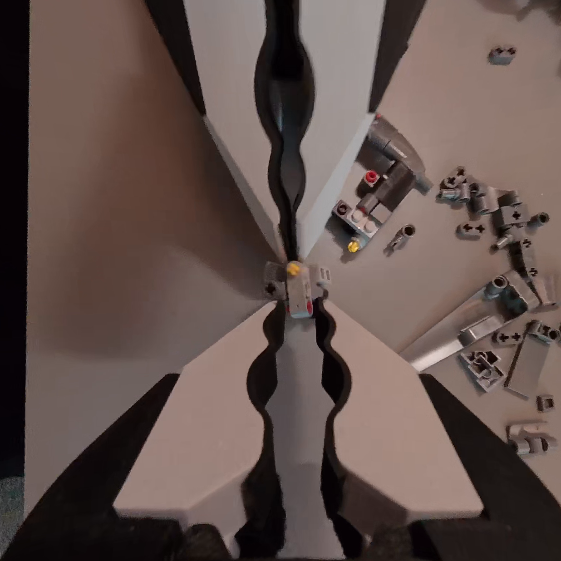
**Question:** How far from the camera would you say the spot at pixel (x=544, y=523) is? Say it as you would aloud.
**Answer:** Five centimetres.

**Question:** What's the depth to the spot at pixel (x=198, y=242)? Say it as you would aloud.
**Answer:** Nineteen centimetres.

**Question:** Is it the spot at pixel (x=281, y=485) or the spot at pixel (x=453, y=199) that's farther from the camera?
**Answer:** The spot at pixel (x=453, y=199).

**Question:** What's the camera depth reading for the spot at pixel (x=187, y=61)? Say it as you would aloud.
**Answer:** Fourteen centimetres.

**Question:** Could you tell me how far apart the spot at pixel (x=453, y=199) and the spot at pixel (x=281, y=485) really are? Say it as you would aloud.
**Answer:** Seventeen centimetres.

